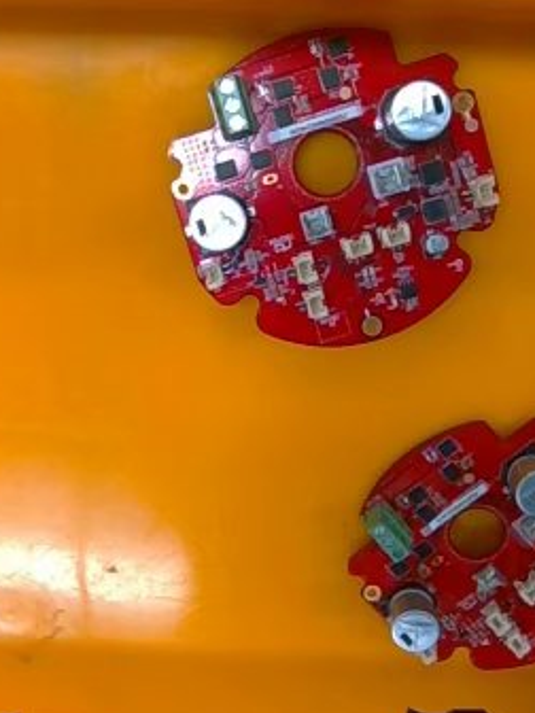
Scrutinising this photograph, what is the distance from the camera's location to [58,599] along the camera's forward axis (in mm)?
305

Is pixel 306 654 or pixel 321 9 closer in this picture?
pixel 321 9

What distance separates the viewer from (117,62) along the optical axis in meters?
0.238

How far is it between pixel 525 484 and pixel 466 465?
0.86 inches

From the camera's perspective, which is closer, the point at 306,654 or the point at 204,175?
the point at 204,175

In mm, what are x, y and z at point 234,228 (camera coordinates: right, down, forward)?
(-9, -36, 231)

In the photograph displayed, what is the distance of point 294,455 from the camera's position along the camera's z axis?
28.5 cm

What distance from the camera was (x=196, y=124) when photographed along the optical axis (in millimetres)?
245

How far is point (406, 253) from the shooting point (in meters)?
0.247

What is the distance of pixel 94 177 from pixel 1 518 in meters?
0.127

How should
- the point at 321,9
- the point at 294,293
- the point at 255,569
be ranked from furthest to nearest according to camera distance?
the point at 255,569
the point at 294,293
the point at 321,9

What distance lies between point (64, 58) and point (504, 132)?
130mm

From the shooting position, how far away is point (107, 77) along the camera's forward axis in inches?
9.43

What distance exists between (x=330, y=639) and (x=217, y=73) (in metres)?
0.205

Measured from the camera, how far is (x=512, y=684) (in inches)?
12.70

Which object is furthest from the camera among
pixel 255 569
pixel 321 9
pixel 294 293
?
pixel 255 569

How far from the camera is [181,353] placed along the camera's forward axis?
27.1cm

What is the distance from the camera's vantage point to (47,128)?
24.4 cm

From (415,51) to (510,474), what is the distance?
0.136m

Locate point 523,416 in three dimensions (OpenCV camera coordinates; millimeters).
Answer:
(84, 20, 282)

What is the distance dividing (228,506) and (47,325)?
0.088m

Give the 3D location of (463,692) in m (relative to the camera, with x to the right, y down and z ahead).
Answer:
(0.075, 0.129, 0.324)

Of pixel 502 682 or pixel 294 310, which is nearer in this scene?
pixel 294 310
